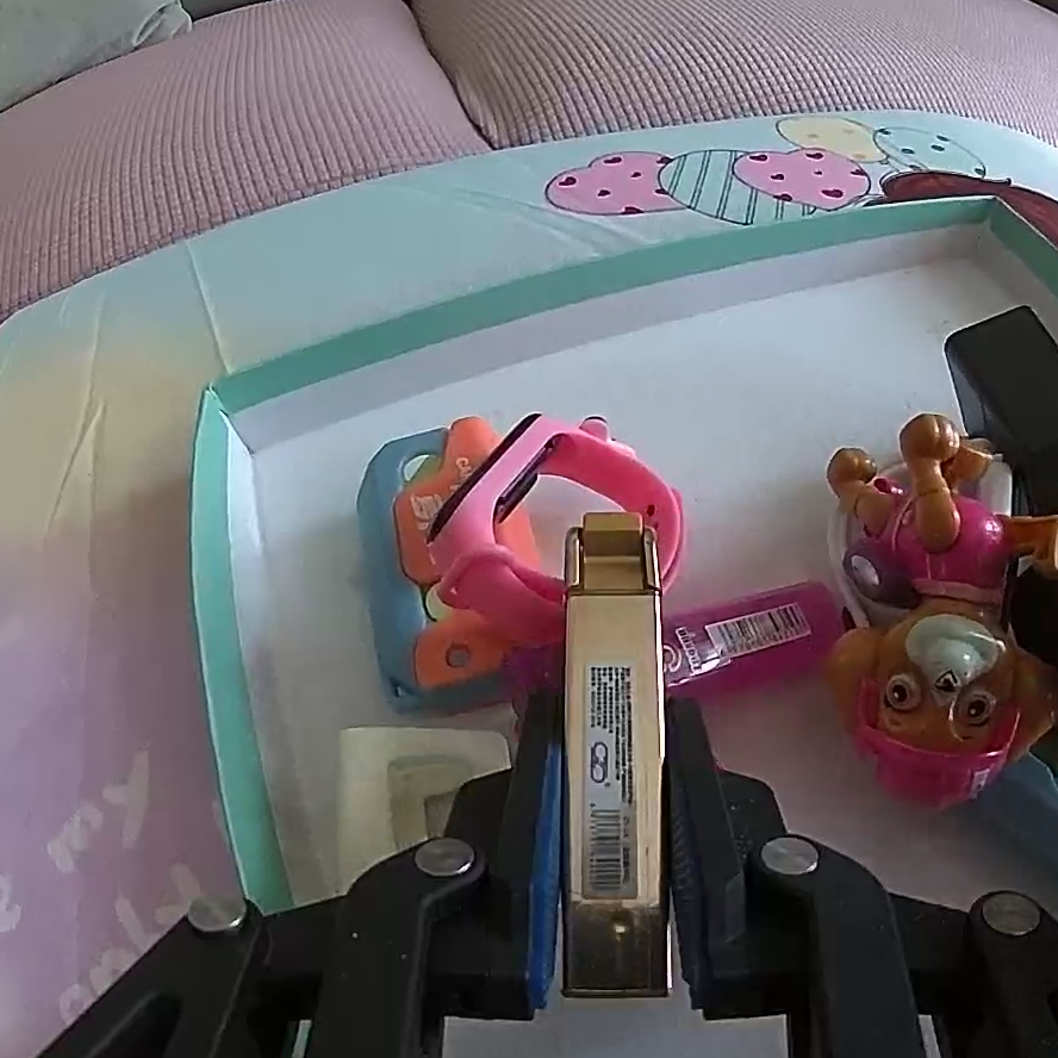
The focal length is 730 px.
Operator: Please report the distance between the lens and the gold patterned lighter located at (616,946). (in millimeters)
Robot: 91 mm
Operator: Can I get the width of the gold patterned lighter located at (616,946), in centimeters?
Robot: 1.4 cm
